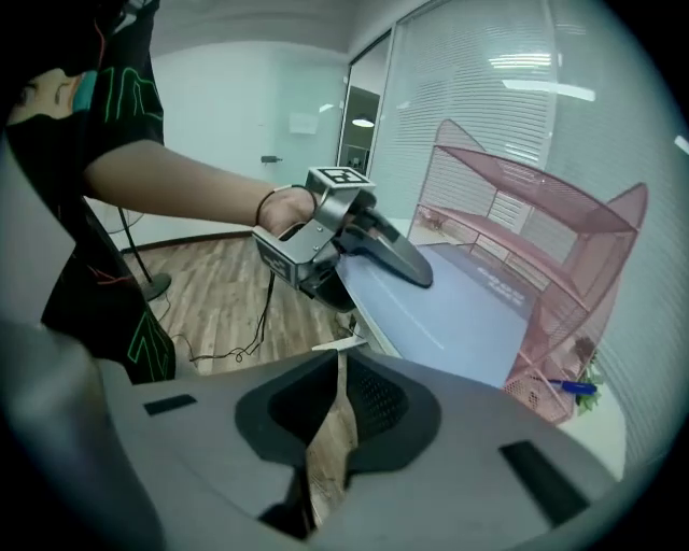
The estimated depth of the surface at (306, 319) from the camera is 1105 mm.
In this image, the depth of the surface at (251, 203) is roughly 172 mm.
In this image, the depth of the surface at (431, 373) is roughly 62 mm.
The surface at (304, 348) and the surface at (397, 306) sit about 968 mm from each other.
